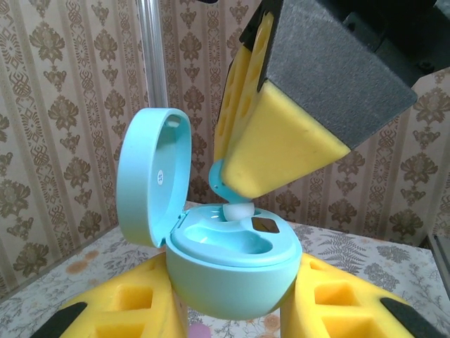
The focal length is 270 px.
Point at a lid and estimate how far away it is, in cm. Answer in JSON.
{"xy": [139, 195], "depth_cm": 6.2}
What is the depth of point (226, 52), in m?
0.695
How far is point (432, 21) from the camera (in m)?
0.086
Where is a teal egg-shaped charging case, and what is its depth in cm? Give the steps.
Location: (233, 269)
Edge pixels: (123, 142), (277, 306)
Span in the image = sqrt((277 - 123)**2 + (306 - 142)**2) = 225 px
Real span ~ 5.6 cm
Depth = focal length * real span / span in the image = 270 * 5.6 / 225 = 6.7 cm
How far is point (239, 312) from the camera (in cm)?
6.7
